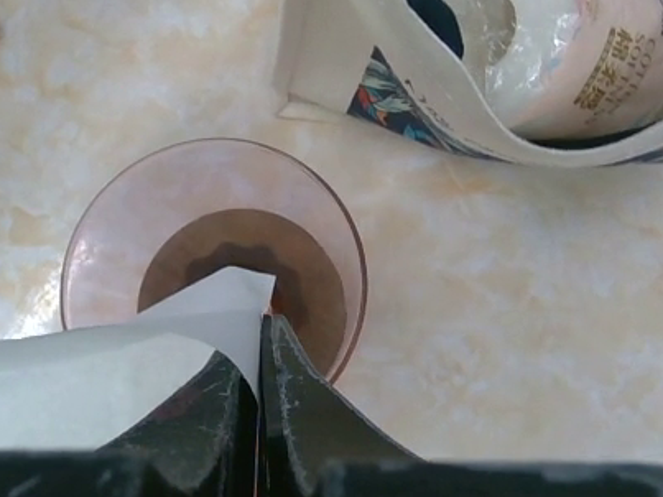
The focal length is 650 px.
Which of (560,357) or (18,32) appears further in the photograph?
(18,32)

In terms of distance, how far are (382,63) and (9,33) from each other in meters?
0.328

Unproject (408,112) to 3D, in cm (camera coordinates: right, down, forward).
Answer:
(4.7, -8.3, 40.0)

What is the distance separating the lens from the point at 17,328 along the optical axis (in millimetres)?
443

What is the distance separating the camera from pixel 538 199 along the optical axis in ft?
1.531

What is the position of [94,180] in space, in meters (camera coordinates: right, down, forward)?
(-0.178, -0.051, 0.469)

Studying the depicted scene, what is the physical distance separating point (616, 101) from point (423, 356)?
0.197 metres

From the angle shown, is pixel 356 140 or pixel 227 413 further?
pixel 356 140

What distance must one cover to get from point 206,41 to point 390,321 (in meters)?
0.256

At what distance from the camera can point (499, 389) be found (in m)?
0.437

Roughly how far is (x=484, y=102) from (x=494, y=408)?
0.260 meters

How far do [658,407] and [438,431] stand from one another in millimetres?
143

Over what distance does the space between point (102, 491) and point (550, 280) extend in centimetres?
45.1

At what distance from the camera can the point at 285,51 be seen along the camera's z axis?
0.376 metres

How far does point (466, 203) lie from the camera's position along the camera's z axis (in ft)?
1.528

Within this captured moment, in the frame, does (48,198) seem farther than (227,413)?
Yes

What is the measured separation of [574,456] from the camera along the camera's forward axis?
42.8 cm

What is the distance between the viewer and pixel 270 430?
8.4cm

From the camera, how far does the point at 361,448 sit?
0.251ft

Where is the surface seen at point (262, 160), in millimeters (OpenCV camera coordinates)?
(-26, -33, 242)

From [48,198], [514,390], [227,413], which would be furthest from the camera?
[48,198]

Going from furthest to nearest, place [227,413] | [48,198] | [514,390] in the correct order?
[48,198] > [514,390] > [227,413]

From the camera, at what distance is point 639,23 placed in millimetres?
331
